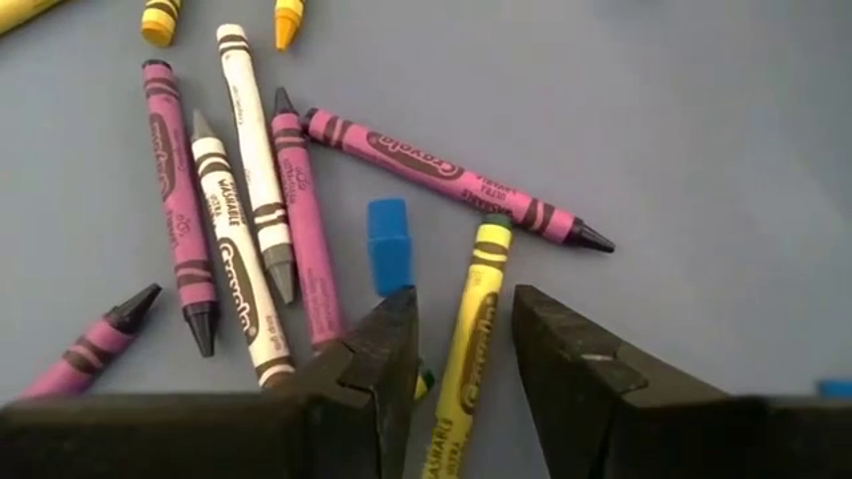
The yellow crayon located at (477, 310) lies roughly 0.2 in from the fingertips.
